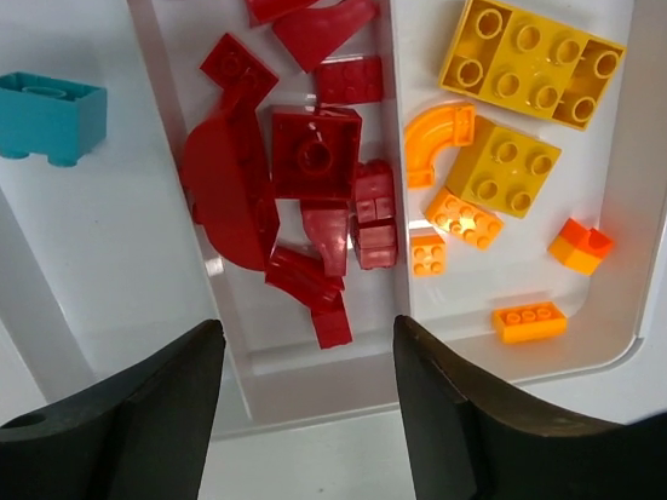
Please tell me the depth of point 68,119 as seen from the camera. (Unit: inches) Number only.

6.0

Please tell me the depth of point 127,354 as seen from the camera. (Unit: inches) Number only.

9.3

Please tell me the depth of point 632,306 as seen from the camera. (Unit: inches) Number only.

8.5

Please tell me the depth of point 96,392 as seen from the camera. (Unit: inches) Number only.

3.5

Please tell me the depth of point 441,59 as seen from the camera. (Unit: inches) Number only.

7.4

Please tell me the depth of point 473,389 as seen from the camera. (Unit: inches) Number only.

3.5

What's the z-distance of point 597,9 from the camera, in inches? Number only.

7.3

